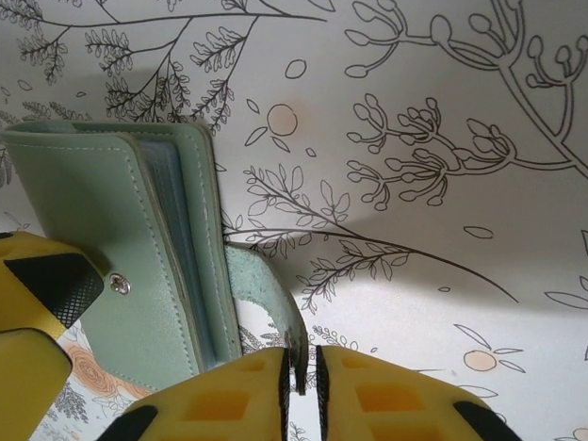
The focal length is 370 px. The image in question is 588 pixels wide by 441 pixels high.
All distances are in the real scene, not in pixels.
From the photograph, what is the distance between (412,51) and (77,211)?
0.365 ft

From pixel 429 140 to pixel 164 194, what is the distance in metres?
0.077

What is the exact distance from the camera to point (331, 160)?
0.100m

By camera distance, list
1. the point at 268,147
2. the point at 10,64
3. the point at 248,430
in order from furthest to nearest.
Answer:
the point at 10,64
the point at 268,147
the point at 248,430

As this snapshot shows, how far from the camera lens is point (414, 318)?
0.110m

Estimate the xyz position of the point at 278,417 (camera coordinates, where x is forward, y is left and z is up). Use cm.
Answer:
(6.3, 0.3, -3.4)

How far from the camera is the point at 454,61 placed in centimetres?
7.9

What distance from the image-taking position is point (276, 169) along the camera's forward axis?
10.8cm

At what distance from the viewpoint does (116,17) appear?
10.9 cm

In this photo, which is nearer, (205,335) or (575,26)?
(575,26)

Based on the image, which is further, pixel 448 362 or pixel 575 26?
pixel 448 362

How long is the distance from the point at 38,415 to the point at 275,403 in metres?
0.056

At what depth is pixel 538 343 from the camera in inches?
3.81

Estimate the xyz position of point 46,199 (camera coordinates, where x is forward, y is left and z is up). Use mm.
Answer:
(126, 85, 7)

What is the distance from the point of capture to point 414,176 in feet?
0.304

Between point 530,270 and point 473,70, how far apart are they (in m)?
0.051

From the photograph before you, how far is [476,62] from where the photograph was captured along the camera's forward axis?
0.254ft

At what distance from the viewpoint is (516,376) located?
10.4 cm

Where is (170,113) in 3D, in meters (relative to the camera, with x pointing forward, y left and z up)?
(0.116, 0.039, 0.034)

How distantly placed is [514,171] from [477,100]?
0.061ft

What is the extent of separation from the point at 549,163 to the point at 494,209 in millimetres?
15

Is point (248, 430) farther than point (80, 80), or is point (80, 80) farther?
point (80, 80)

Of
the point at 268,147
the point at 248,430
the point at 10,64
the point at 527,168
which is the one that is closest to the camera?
the point at 248,430
